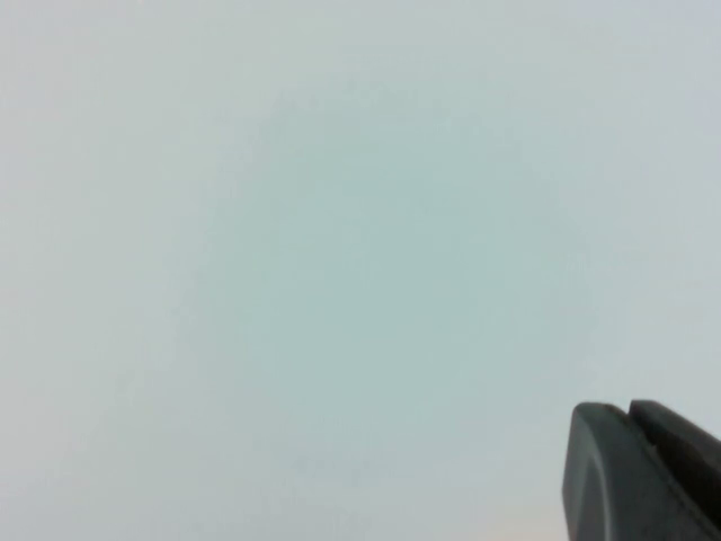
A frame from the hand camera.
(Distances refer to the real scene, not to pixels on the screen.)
- What's the distance between the point at (541,63) and the point at (184,269)?
- 21.9 centimeters.
- Compute the norm of the vector from the point at (514,49) to the point at (178,400).
- 25.9 centimeters.
- Range to the point at (514,23)?
- 35.8 centimeters.
- Can you measure the point at (240,353) to the point at (51,157)?
- 14.4 centimeters.
